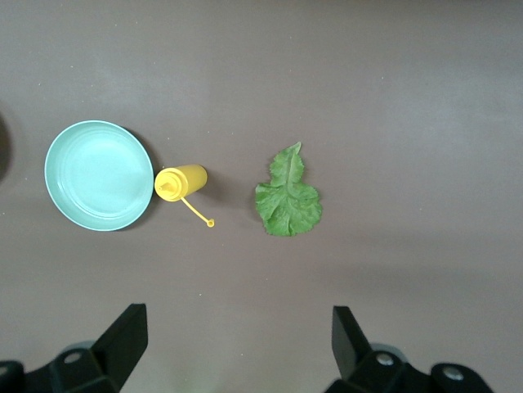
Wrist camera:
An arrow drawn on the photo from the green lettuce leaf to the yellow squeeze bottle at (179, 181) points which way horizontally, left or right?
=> left
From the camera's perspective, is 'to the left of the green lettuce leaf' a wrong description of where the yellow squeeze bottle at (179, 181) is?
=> no
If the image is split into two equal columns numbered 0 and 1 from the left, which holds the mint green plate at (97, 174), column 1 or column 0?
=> column 0
